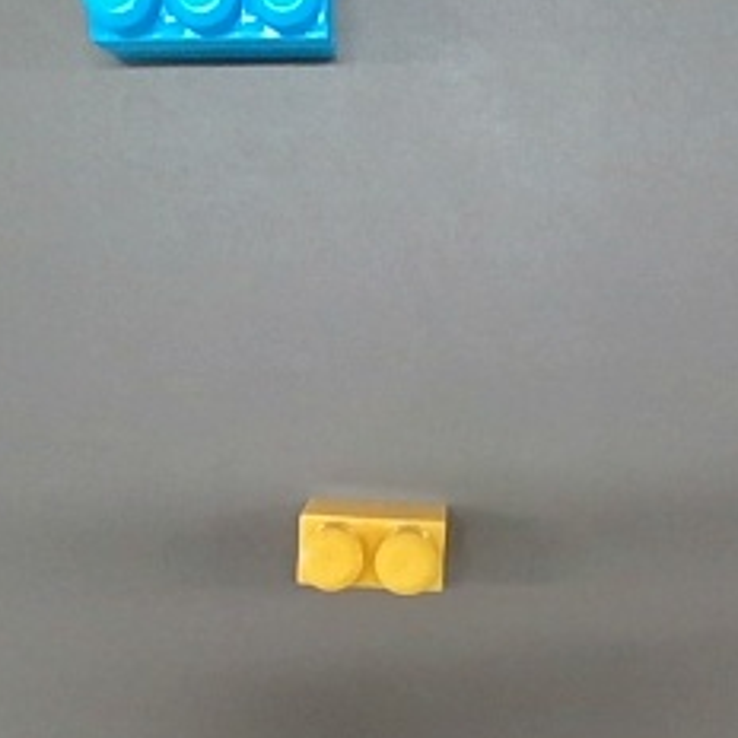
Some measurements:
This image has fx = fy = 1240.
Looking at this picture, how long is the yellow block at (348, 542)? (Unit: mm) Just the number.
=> 60
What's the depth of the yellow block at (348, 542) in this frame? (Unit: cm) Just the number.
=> 52
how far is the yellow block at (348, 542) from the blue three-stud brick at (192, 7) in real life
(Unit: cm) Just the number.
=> 22
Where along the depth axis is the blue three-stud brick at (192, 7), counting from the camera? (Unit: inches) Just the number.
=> 19
